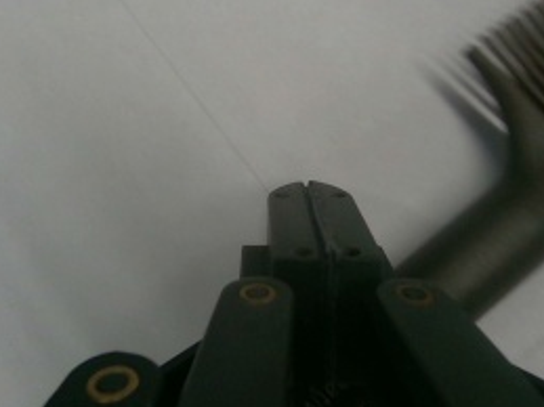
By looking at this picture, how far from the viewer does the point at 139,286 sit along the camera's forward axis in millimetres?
118

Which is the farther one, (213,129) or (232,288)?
(213,129)

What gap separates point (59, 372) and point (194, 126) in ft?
0.241

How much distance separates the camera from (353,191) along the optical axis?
113 mm

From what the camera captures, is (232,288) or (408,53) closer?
(232,288)

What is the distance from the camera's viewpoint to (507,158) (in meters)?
0.108

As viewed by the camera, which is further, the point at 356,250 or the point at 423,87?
the point at 423,87

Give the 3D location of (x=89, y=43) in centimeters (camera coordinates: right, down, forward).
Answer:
(-5.3, -4.6, 13.0)

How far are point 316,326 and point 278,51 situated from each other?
0.075 metres

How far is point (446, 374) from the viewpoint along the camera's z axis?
5.5cm

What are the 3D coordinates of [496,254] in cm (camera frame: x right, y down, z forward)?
(5.0, 1.1, 10.2)

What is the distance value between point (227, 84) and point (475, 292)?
0.260 ft

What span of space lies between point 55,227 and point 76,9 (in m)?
0.064

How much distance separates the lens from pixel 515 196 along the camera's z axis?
104mm

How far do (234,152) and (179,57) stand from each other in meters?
0.032

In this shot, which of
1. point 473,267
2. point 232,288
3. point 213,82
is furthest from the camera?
point 213,82

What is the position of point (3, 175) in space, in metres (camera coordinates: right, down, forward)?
(-0.077, -0.008, 0.128)

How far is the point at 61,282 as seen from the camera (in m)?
0.121

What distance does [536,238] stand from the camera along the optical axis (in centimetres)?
10.1

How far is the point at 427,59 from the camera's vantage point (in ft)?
0.376

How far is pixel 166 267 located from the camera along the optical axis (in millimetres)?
117

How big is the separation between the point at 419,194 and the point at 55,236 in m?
0.096

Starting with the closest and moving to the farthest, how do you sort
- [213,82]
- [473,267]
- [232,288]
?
[232,288], [473,267], [213,82]
